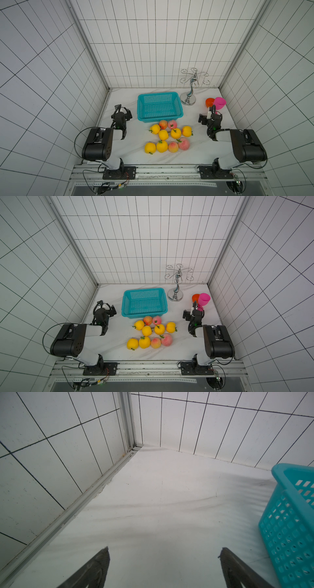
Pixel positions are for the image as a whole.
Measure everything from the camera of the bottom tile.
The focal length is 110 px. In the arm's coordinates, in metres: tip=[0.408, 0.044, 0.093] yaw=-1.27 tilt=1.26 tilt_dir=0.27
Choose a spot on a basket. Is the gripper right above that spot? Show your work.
Basket: at (288, 527)
Spot straight below the gripper: (157, 573)
Error right in the picture: about 0.164 m
Error up in the picture: about 0.035 m
Picture right, in the arm's axes = (cos(yaw), sin(yaw)) = (cos(-1.27), sin(-1.27)) = (0.296, -0.955)
Picture up, in the arm's axes = (-sin(yaw), cos(yaw)) = (0.955, 0.296)
Move = error right * picture right + error up * picture up = 0.164 * (0.296, -0.955) + 0.035 * (0.955, 0.296) = (0.082, -0.146) m
Goal = tip + move = (0.408, 0.044) + (0.082, -0.146) = (0.490, -0.102) m
Length of the move = sqrt(0.082^2 + (-0.146)^2) = 0.167 m
Lined up (within 0.02 m)? 0.167 >= 0.02, so no
